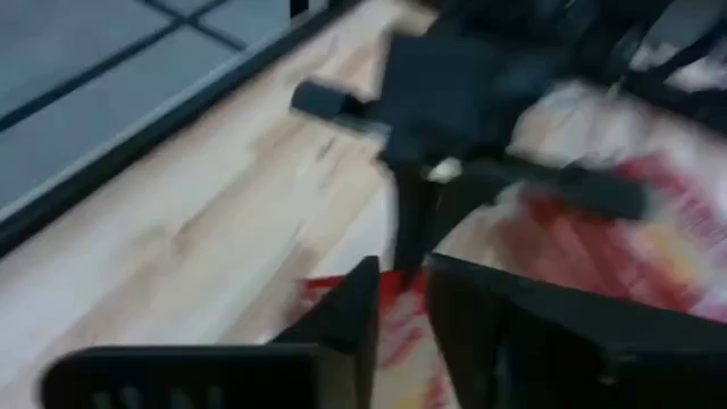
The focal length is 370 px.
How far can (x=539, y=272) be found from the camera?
0.35 metres

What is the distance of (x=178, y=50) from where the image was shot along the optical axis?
1.65m

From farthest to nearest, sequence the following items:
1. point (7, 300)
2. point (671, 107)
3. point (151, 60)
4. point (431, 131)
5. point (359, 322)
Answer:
point (151, 60) > point (671, 107) > point (7, 300) > point (431, 131) > point (359, 322)

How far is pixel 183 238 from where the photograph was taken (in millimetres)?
339

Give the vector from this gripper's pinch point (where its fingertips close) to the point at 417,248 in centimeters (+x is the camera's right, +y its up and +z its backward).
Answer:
(1.7, -0.2, -8.9)

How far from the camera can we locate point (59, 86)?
4.837 feet

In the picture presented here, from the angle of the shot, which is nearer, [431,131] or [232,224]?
[431,131]

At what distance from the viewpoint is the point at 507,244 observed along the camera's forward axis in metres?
0.37

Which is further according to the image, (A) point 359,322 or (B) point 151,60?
(B) point 151,60

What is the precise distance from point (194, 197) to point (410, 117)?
273mm

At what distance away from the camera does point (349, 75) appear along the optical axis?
492mm

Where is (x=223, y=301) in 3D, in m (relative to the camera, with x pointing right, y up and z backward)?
(-0.122, -0.079, -0.311)

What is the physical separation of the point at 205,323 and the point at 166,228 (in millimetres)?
103

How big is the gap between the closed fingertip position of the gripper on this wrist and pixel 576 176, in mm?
115

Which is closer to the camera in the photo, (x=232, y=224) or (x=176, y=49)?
(x=232, y=224)

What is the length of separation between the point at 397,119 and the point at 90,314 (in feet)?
0.97

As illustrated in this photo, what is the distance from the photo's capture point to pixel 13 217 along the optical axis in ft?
1.05

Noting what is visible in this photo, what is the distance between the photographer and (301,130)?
0.43 metres

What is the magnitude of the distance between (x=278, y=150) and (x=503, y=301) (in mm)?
374

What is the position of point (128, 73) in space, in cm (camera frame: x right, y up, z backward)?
(-100.8, 57.2, -154.2)

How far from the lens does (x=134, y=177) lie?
14.57 inches

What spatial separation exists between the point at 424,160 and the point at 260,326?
207 mm

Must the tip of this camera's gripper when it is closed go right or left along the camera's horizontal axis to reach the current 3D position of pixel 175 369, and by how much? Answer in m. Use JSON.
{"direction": "left", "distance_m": 0.029}

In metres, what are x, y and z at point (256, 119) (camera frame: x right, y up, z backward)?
(-0.130, 0.104, -0.431)

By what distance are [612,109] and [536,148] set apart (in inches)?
7.25

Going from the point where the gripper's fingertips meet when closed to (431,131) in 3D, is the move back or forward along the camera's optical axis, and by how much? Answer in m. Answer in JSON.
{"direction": "forward", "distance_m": 0.063}

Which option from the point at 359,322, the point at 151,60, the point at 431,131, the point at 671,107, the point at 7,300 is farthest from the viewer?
the point at 151,60
